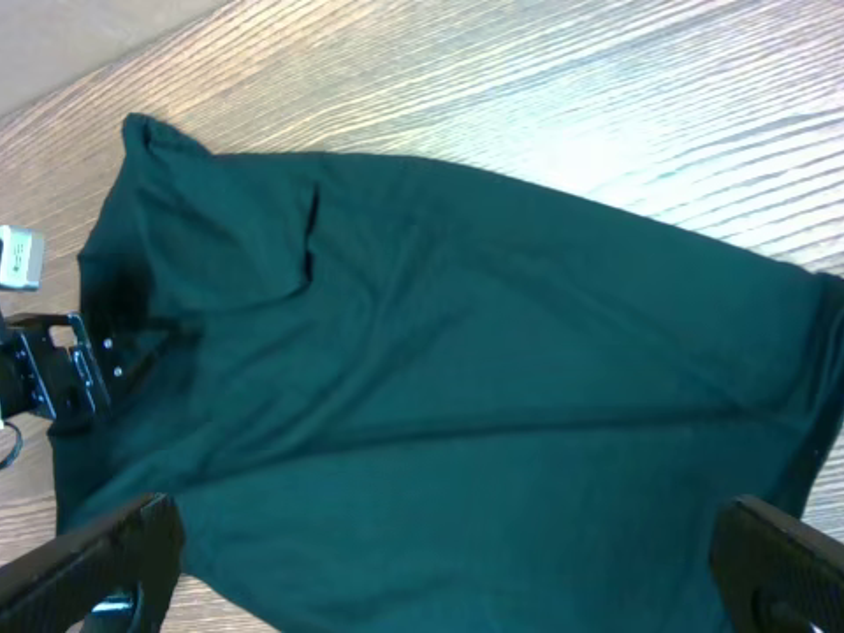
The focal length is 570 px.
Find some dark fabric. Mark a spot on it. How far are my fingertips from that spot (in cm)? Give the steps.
Where the fingertips would meet: pixel (443, 523), depth ≈ 9.5 cm
Dark fabric: pixel (487, 375), depth ≈ 40.3 cm
Ahead = object depth - fingertip depth = 40.3 - 9.5 = 30.8 cm
Right of the fingertips ≈ 3.0 cm
Down from the fingertips ≈ 0.8 cm
Total distance = sqrt(ahead^2 + right^2 + down^2) = sqrt(30.8^2 + 3.0^2 + 0.8^2) = 31.0 cm
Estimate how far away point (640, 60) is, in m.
0.384
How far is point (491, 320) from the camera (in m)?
0.405
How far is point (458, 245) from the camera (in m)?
0.415
